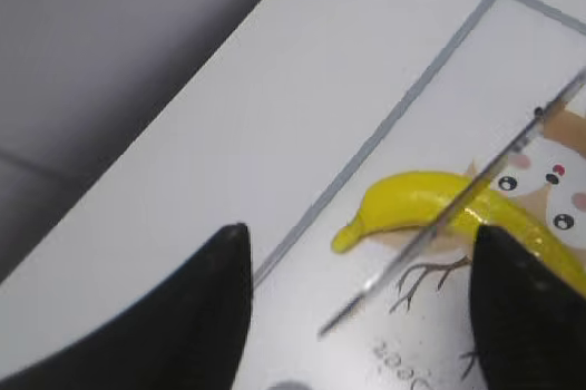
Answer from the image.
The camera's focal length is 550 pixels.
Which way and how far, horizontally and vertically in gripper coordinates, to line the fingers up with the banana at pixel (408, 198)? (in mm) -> Move the gripper 32 mm to the right and 87 mm down.
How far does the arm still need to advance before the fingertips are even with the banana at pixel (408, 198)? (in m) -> I'd say 0.190 m.
